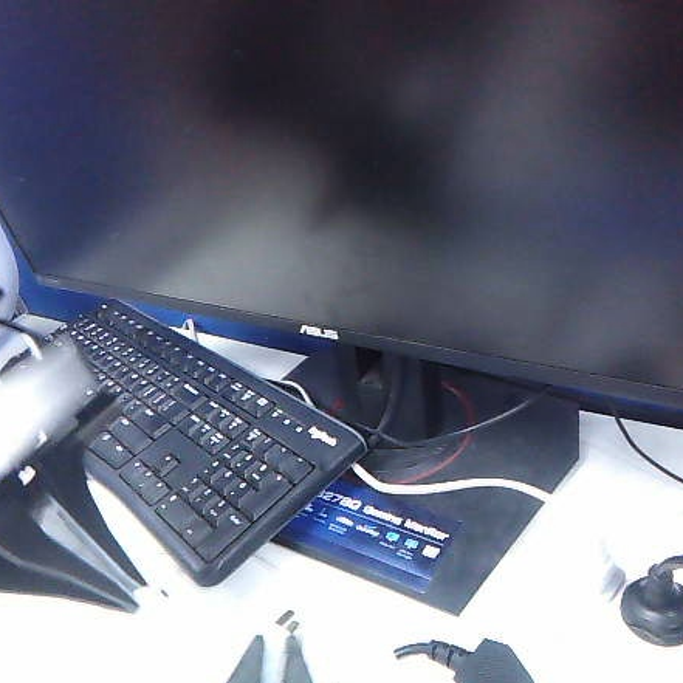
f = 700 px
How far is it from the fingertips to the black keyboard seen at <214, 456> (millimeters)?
Distance is 447 millimetres.
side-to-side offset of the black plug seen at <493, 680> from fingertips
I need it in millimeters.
Estimate: 80 millimetres to the right.
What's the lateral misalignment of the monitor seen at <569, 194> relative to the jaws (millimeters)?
About 100 millimetres to the right.
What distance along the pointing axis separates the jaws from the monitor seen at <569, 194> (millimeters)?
Something like 228 millimetres.
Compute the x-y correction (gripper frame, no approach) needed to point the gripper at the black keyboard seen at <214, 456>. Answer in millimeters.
It's 93 millimetres to the left and 253 millimetres down.
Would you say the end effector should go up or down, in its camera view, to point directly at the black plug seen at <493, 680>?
Down, in its own frame.
